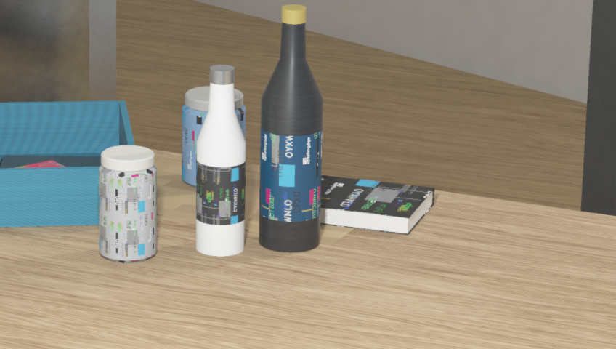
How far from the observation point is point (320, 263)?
3061 millimetres

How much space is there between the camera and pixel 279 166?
3061mm

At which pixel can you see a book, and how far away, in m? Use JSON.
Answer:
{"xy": [373, 204], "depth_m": 3.202}

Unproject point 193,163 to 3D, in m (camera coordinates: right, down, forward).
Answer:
(-0.151, -0.014, 3.307)

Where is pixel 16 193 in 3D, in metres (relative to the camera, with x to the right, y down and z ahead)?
(-0.366, 0.023, 3.147)

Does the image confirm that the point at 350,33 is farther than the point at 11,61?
Yes

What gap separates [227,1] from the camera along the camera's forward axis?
7708mm

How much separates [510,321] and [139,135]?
3.632m

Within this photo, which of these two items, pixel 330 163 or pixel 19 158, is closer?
pixel 19 158

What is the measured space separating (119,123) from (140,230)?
0.430 m

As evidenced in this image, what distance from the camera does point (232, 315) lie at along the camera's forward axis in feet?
9.481

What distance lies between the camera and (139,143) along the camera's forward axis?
251.33 inches

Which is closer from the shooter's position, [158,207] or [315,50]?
[158,207]

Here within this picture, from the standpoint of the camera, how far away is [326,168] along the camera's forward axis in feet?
20.415

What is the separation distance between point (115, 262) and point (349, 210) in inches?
12.59

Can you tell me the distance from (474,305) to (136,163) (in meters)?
0.439

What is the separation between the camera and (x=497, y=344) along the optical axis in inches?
111.10

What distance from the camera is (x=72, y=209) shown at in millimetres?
3164
